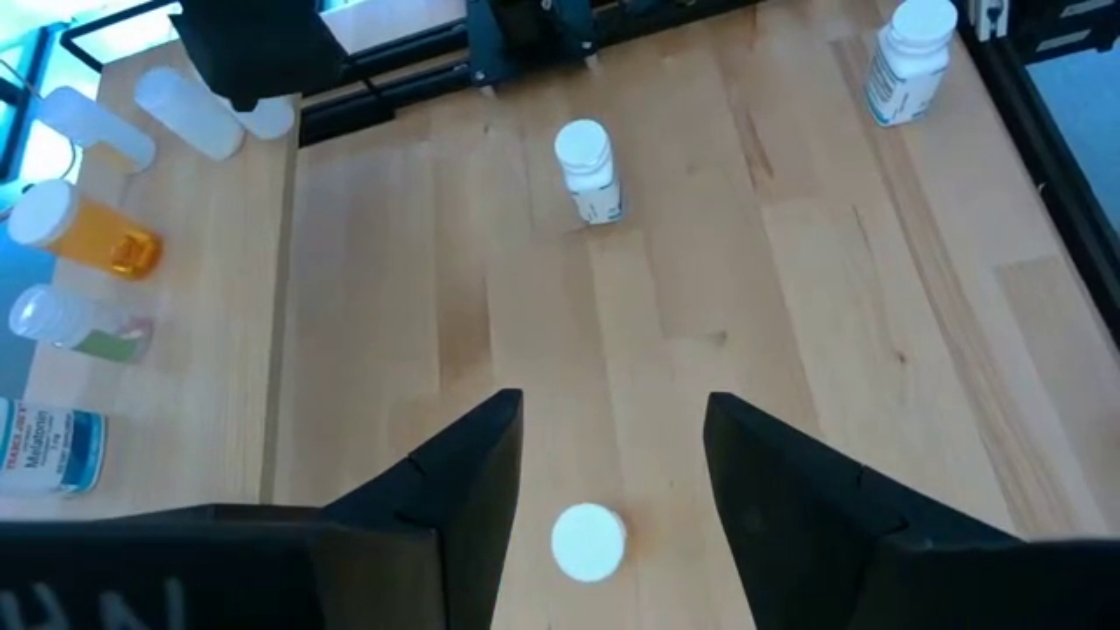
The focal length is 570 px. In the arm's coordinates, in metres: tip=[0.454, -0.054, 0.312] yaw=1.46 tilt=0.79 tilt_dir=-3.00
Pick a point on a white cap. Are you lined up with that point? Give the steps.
White cap: at (588, 531)
Spot straight below the gripper: (693, 523)
Gap right in the image ≈ -0.061 m
Gap up in the image ≈ -0.008 m
Image right, in the arm's axes = (cos(yaw), sin(yaw)) = (cos(1.46), sin(1.46)) = (0.111, 0.994)
Image up, in the arm's axes = (-sin(yaw), cos(yaw)) = (-0.994, 0.111)
Move = gap right × image right + gap up × image up = -0.061 × (0.111, 0.994) + (-0.008) × (-0.994, 0.111) = (0.001, -0.062) m
Target = tip + move = (0.454, -0.054) + (0.001, -0.062) = (0.455, -0.116) m
Distance to move = √(0.001² + (-0.062)²) = 0.062 m
Lined up (within 0.02 m)? 0.062 ≥ 0.02, so no
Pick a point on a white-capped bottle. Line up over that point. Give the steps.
White-capped bottle: at (585, 156)
Spot straight below the gripper: (693, 523)
Gap right in the image ≈ -0.051 m
Gap up in the image ≈ 0.248 m
Image right, in the arm's axes = (cos(yaw), sin(yaw)) = (cos(1.46), sin(1.46)) = (0.111, 0.994)
Image up, in the arm's axes = (-sin(yaw), cos(yaw)) = (-0.994, 0.111)
Move = gap right × image right + gap up × image up = -0.051 × (0.111, 0.994) + 0.248 × (-0.994, 0.111) = (-0.252, -0.023) m
Target = tip + move = (0.454, -0.054) + (-0.252, -0.023) = (0.202, -0.077) m
Distance to move = √((-0.252)² + (-0.023)²) = 0.253 m
Lined up already (within 0.02 m)? 0.253 ≥ 0.02, so no
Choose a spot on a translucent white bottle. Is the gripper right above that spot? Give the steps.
Translucent white bottle: at (912, 55)
Spot straight below the gripper: (693, 523)
Gap right in the image ≈ 0.182 m
Gap up in the image ≈ 0.298 m
Image right, in the arm's axes = (cos(yaw), sin(yaw)) = (cos(1.46), sin(1.46)) = (0.111, 0.994)
Image up, in the arm's axes = (-sin(yaw), cos(yaw)) = (-0.994, 0.111)
Move = gap right × image right + gap up × image up = 0.182 × (0.111, 0.994) + 0.298 × (-0.994, 0.111) = (-0.276, 0.214) m
Target = tip + move = (0.454, -0.054) + (-0.276, 0.214) = (0.178, 0.160) m
Distance to move = √((-0.276)² + 0.214²) = 0.349 m
Lined up (within 0.02 m)? 0.349 ≥ 0.02, so no
